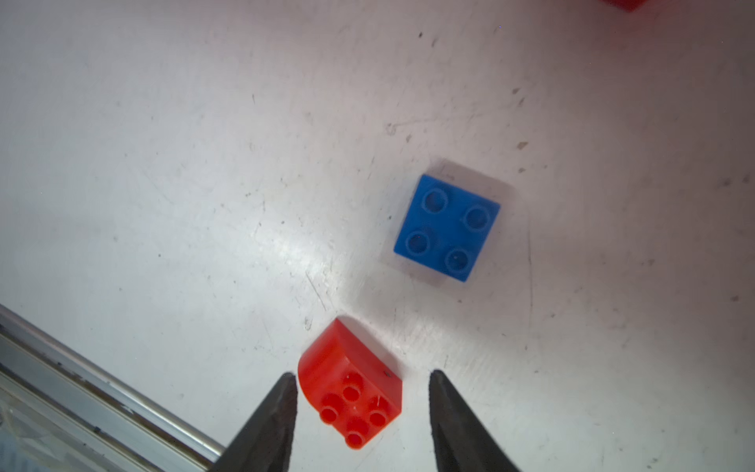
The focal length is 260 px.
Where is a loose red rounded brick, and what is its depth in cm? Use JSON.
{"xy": [351, 404], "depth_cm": 12.6}
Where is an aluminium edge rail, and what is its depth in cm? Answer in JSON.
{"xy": [102, 388], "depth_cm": 17.7}
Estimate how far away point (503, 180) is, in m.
0.118
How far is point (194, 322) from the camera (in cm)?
15.7
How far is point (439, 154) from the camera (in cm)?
12.0
